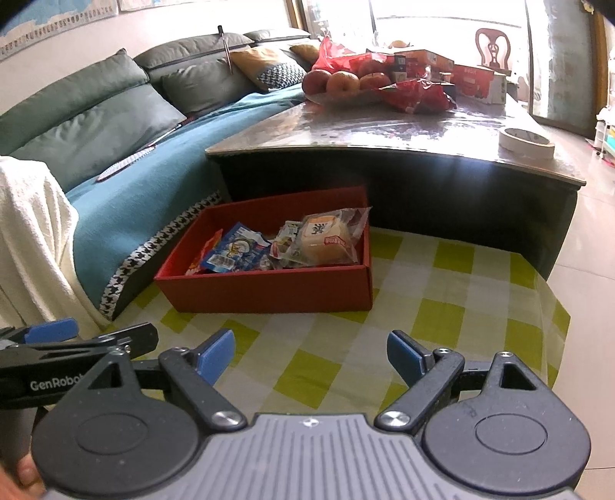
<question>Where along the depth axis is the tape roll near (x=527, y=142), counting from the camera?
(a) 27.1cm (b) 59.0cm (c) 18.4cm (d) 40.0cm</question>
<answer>a</answer>
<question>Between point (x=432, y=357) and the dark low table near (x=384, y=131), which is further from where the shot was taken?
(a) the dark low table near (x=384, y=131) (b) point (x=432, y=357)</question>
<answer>a</answer>
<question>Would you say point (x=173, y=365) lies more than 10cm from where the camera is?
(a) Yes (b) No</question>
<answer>b</answer>
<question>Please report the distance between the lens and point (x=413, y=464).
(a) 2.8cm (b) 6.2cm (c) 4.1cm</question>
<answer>c</answer>
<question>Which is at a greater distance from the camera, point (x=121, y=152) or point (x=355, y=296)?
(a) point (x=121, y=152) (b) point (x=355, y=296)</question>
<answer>a</answer>
